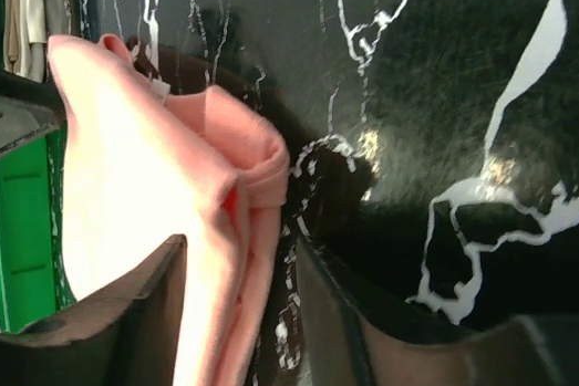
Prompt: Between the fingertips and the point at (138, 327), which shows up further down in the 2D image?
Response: The point at (138, 327).

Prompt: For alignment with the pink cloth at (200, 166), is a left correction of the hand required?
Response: Yes.

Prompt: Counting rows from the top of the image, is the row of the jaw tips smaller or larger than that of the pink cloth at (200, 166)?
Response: Larger.

